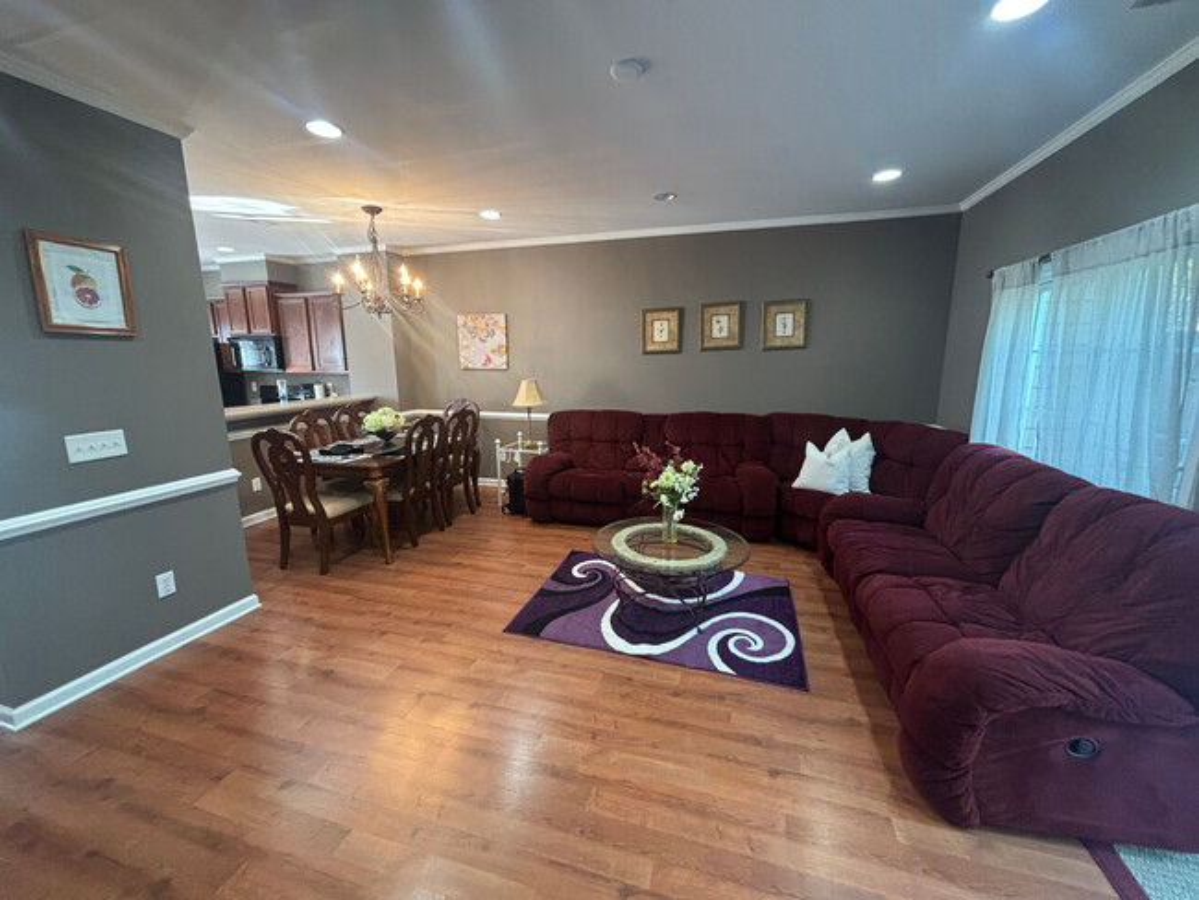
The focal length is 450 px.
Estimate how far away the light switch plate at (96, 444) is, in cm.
206.8
